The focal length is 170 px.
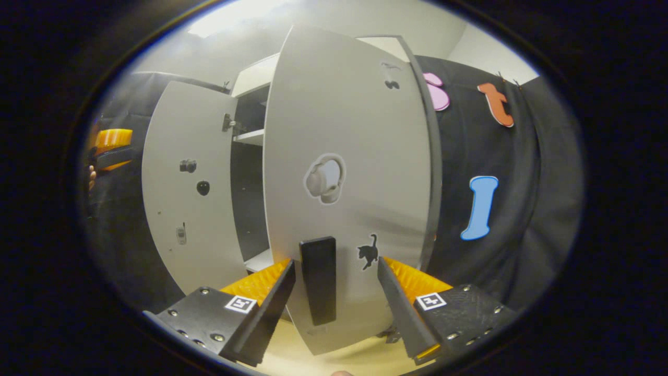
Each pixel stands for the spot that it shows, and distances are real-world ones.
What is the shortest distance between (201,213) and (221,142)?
0.22m

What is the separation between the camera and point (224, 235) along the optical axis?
0.38m

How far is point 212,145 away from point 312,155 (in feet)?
1.18

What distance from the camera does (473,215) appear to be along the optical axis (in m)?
0.52

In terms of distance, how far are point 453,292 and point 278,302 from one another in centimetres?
11.5

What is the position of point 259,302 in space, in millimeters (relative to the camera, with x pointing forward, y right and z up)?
(73, -45, -75)

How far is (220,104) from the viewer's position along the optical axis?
329 mm

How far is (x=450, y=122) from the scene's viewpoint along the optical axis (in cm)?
49.4

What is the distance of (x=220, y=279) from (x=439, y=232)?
81.0 centimetres

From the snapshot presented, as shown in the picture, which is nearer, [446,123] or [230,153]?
[230,153]

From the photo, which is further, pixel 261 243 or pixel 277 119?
pixel 261 243

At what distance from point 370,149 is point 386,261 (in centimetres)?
14.0

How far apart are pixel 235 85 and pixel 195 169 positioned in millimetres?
355

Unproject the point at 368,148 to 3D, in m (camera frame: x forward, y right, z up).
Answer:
(0.188, 0.040, 0.058)

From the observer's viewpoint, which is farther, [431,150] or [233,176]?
[233,176]

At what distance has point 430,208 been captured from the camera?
26.4cm

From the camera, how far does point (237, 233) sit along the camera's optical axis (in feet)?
1.43

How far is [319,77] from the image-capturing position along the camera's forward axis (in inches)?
5.77

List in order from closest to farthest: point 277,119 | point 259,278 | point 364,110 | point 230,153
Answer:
1. point 259,278
2. point 277,119
3. point 364,110
4. point 230,153

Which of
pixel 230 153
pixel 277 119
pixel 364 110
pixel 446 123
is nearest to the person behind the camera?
pixel 277 119

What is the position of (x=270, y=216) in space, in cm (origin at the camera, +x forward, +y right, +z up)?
(13.7, -5.6, -2.4)

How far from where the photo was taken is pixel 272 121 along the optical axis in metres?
0.13

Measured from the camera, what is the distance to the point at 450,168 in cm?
52.8
